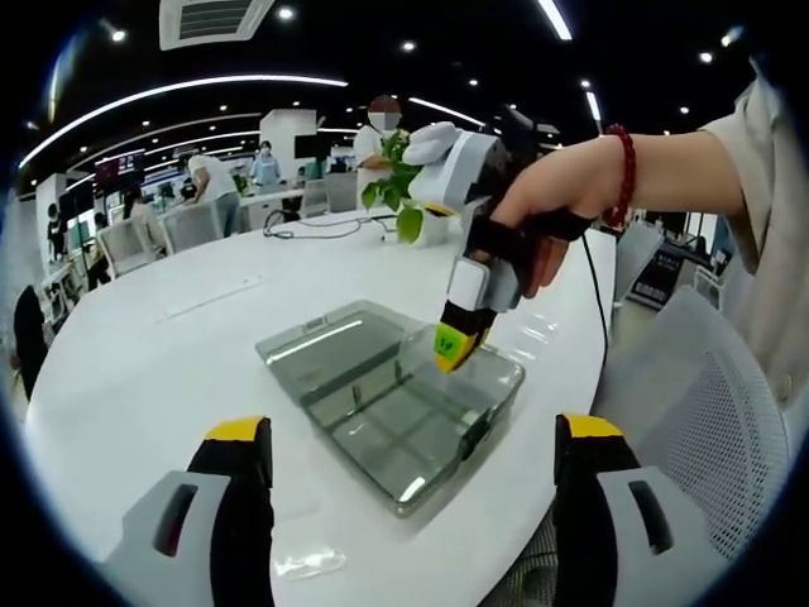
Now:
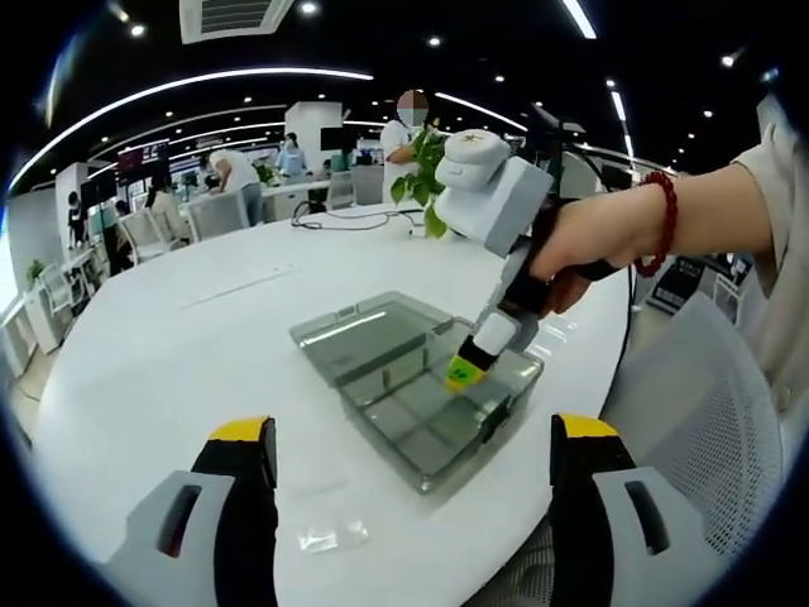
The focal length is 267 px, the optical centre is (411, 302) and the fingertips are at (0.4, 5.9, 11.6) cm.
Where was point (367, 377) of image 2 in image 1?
[335, 394]
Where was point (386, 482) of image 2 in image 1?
[359, 506]
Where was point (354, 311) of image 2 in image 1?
[323, 323]
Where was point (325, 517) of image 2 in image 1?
[300, 544]
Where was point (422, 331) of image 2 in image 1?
[395, 341]
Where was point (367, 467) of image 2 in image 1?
[338, 490]
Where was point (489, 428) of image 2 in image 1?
[469, 443]
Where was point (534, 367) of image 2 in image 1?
[515, 373]
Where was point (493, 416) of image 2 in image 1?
[473, 431]
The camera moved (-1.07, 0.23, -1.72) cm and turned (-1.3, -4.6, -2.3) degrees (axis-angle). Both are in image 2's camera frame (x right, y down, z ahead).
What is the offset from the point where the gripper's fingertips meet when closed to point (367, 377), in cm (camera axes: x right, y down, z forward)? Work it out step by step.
In image 1: (335, 394)
Lens distortion: too large to triangulate
Depth ≈ 23.4 cm
Right of the camera ≈ -4.0 cm
Down from the camera ≈ 6.9 cm
From the fingertips = (right, down, depth) - fingertips = (-4.0, 6.9, 23.4) - (0.4, 5.9, 11.6) = (-4.4, 1.0, 11.8) cm
Would the fingertips close on that exact spot? no
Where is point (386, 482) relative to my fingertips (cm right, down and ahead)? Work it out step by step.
In image 1: (359, 506)
Lens distortion: too large to triangulate
Depth ≈ 17.1 cm
Right of the camera ≈ -1.9 cm
Down from the camera ≈ 13.9 cm
From the fingertips = (right, down, depth) - fingertips = (-1.9, 13.9, 17.1) - (0.4, 5.9, 11.6) = (-2.3, 8.0, 5.5) cm
Would the fingertips close on that exact spot? no
